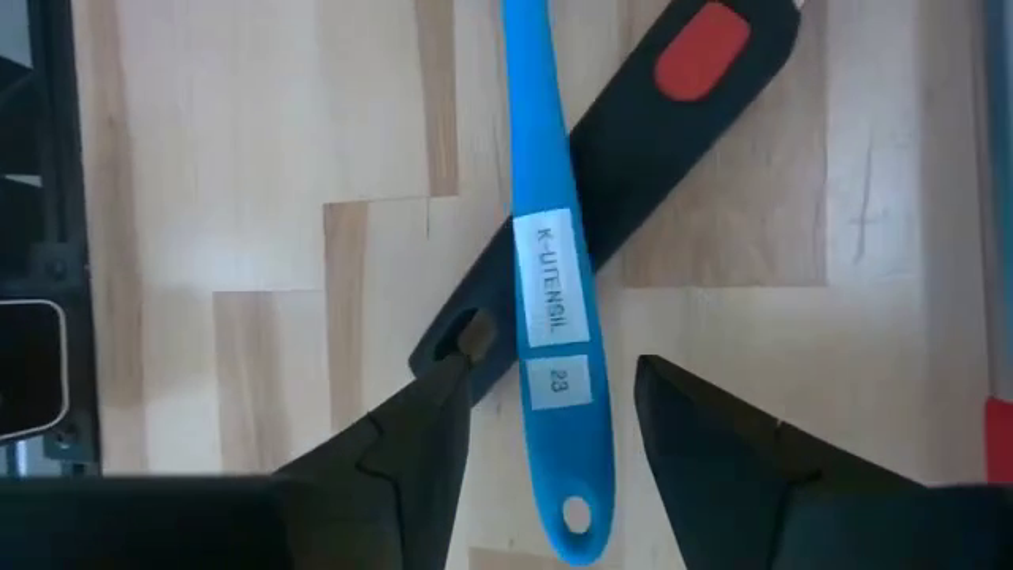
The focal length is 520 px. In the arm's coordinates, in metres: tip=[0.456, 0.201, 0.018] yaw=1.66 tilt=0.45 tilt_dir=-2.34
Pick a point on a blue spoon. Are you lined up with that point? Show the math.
Blue spoon: pixel (564, 374)
Going straight down, the gripper lands at: (556, 375)
Error right in the picture ≈ 0.004 m
Error up in the picture ≈ 0.004 m
Picture right, in the arm's axes = (cos(yaw), sin(yaw)) = (cos(1.66), sin(1.66)) = (-0.089, 0.996)
Picture up, in the arm's axes = (-sin(yaw), cos(yaw)) = (-0.996, -0.089)
Move = error right × picture right + error up × picture up = 0.004 × (-0.089, 0.996) + 0.004 × (-0.996, -0.089) = (-0.004, 0.004) m
New position = tip + move = (0.456, 0.201) + (-0.004, 0.004) = (0.452, 0.205) m
Length of the move = √((-0.004)² + 0.004²) = 0.006 m
Lined up (within 0.02 m)? 0.006 < 0.02, so yes
